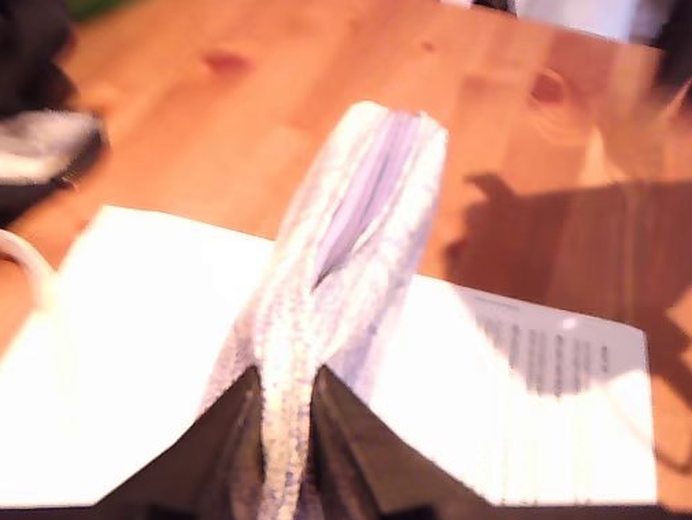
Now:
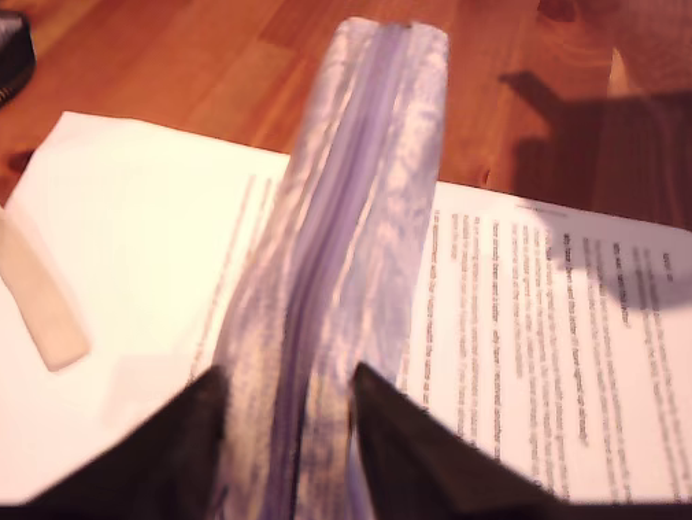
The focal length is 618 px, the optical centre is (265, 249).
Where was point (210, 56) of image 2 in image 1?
[244, 141]
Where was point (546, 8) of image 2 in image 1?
[537, 91]
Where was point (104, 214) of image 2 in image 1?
[154, 273]
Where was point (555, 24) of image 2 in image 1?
[544, 105]
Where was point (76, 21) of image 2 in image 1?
[138, 111]
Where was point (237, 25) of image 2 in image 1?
[268, 113]
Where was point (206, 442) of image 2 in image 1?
on the gripper
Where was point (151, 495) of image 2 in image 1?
on the gripper
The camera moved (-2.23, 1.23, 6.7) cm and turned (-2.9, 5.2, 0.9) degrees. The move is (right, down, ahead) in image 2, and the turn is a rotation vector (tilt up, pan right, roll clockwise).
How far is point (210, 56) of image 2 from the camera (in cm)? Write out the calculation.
Match in image 1: (244, 141)
Lens distortion: small
Without the rotation = (244, 141) rotated by (2.9, -5.2, -0.9) degrees = (185, 108)
Parallax in y = 108 - 56 = 52 px
Pixels from centre = 108 - 249 = -141 px
Depth = (focal length × move down - pixels from centre × move ahead) / parallax = (618 × 1.23 - (-141) × 6.7) / 52 = (760.14 - (-944.7)) / 52 = 1704.84 / 52 = 32.8 cm
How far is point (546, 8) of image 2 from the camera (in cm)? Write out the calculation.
Match in image 1: (537, 91)
Lens distortion: small
Without the rotation = (537, 91) rotated by (2.9, -5.2, -0.9) degrees = (473, 60)
Parallax in x = 473 - 546 = -73 px
Pixels from centre = 473 - 265 = 208 px
Depth = (focal length × move right - pixels from centre × move ahead) / parallax = (618 × (-2.23) - 208 × 6.7) / (-73) = (-1378.14 - 1393.6) / (-73) = -2771.74 / (-73) = 38.0 cm
